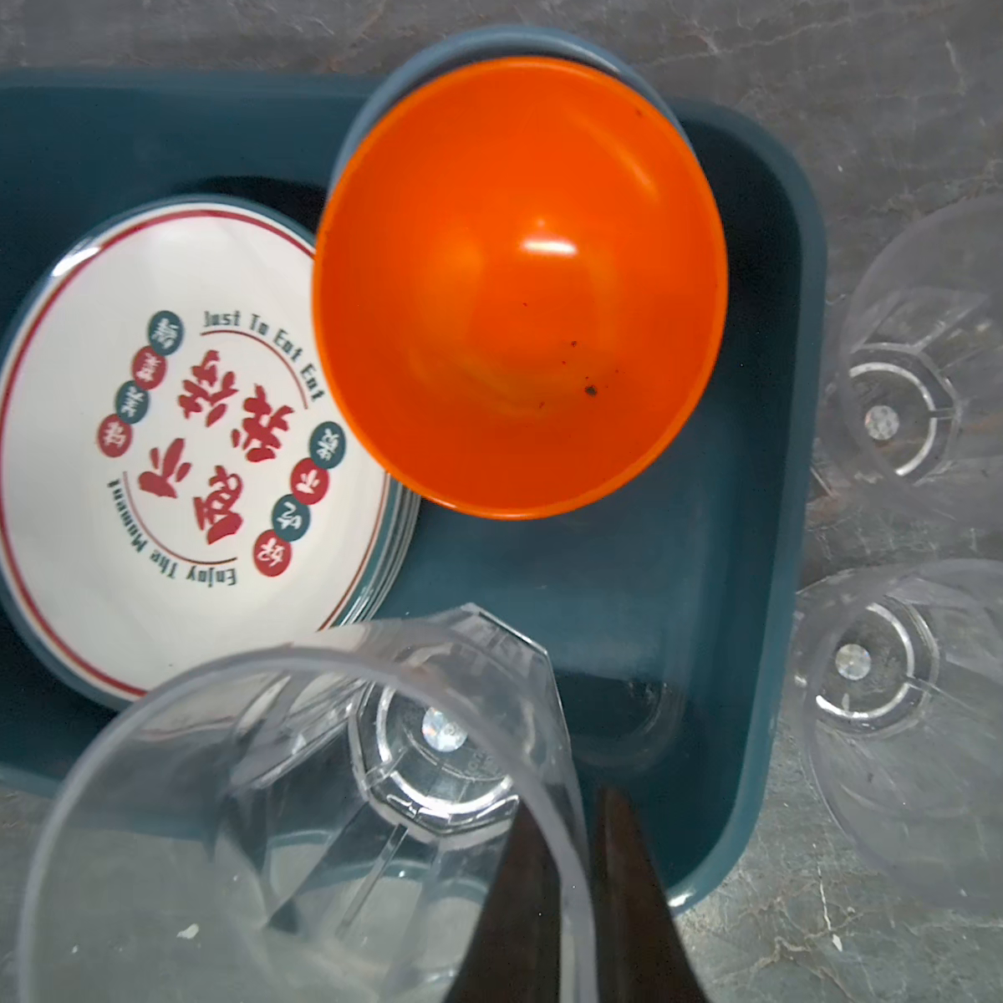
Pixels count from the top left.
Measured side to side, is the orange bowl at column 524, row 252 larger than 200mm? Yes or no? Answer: No
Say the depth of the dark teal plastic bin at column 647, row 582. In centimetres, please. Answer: 24.0cm
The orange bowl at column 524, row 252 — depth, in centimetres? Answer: 17.3cm
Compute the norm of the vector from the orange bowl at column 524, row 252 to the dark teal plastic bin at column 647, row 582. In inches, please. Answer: 5.2in
